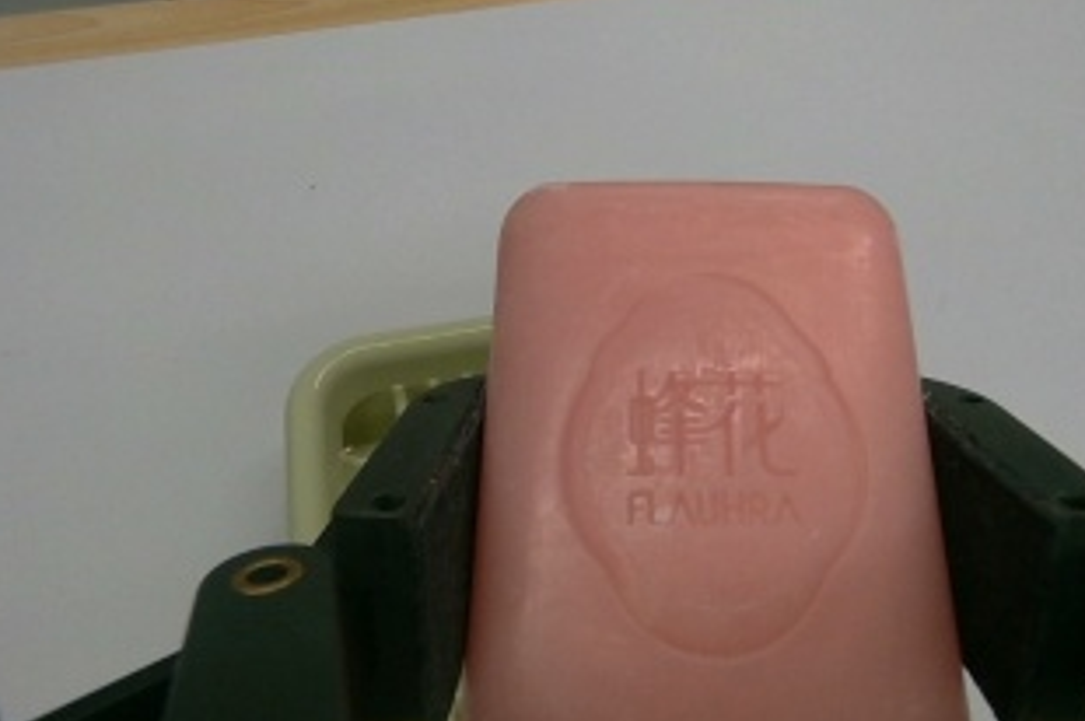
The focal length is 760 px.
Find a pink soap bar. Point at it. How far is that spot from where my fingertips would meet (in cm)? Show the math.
Where the fingertips would meet: at (677, 439), depth ≈ 11.4 cm
Pink soap bar: at (712, 642), depth ≈ 7.4 cm
Ahead = object depth - fingertip depth = 7.4 - 11.4 = -4.0 cm
Right of the fingertips ≈ 0.0 cm
Down from the fingertips ≈ 1.7 cm
Distance = √(ahead² + right² + down²) = √((-4.0)² + 0.0² + 1.7²) = 4.3 cm
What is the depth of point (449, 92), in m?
0.284
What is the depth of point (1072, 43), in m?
0.338
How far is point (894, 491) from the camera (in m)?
0.081
